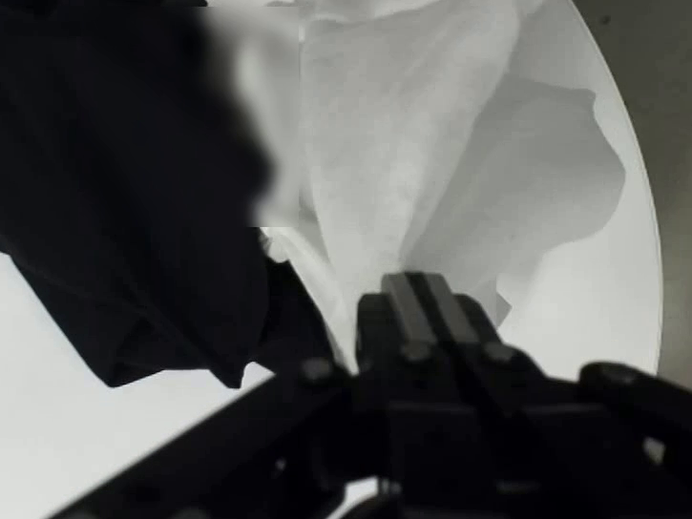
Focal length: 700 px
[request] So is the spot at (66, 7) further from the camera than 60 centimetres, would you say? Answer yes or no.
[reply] no
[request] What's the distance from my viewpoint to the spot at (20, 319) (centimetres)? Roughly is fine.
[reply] It's 56 centimetres away.
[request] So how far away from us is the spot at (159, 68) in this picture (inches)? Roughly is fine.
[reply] It's about 15 inches away.
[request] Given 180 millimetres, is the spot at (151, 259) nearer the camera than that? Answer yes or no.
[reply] no
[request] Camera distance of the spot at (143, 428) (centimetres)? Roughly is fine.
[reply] The spot at (143, 428) sits about 60 centimetres away.
